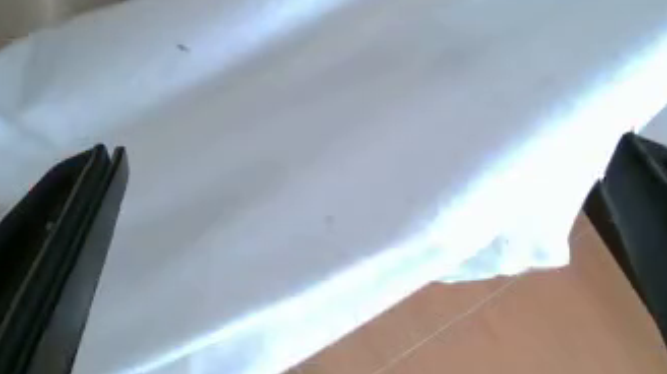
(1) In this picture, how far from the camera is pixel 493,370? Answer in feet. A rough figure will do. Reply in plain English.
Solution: Around 5 feet.
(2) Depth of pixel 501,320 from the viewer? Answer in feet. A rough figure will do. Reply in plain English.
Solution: Roughly 5 feet.
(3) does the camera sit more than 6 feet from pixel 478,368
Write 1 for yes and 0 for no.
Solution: 0
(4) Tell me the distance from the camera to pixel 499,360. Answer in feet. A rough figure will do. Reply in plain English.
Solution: Its depth is about 5 feet.
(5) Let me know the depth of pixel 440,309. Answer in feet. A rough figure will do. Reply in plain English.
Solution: Looks like 5 feet.
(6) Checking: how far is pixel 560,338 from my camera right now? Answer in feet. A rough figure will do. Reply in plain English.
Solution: Approximately 5 feet.
